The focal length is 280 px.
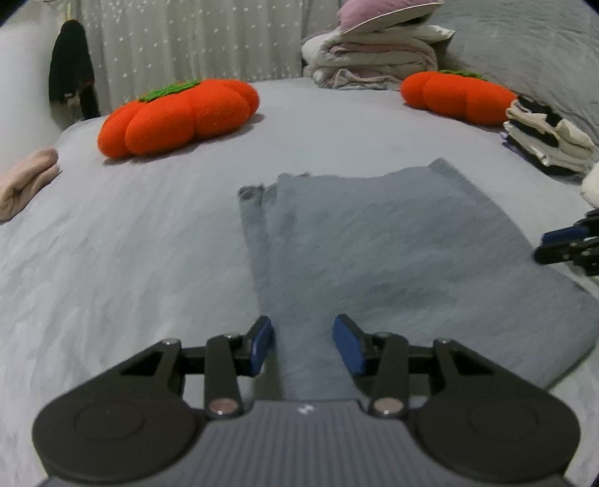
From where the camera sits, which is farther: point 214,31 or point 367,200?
point 214,31

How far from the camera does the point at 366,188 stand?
0.272m

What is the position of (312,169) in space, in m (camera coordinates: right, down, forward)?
(0.008, -0.118, 0.359)

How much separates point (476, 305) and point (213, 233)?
229 millimetres

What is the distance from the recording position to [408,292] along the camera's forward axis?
174 millimetres

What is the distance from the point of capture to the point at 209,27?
160.6 cm

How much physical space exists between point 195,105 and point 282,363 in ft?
1.587

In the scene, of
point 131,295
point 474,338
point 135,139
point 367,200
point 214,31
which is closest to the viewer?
point 474,338

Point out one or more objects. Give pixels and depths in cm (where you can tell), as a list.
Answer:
- pale grey bed sheet [112, 244]: 24.8 cm
- purple pillow [380, 14]
- grey garment [393, 239]: 21.0 cm

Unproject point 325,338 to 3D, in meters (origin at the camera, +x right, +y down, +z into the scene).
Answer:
(0.011, 0.046, 0.158)

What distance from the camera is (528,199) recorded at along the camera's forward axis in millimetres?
309

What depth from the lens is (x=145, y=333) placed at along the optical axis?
0.551 feet

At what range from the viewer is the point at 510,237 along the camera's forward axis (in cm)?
21.3

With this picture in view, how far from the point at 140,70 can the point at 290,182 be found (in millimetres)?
2490

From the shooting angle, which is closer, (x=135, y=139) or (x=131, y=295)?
(x=131, y=295)

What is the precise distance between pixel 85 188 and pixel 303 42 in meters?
2.246

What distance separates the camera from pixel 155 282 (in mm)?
206

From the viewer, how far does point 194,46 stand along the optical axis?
1.671 metres
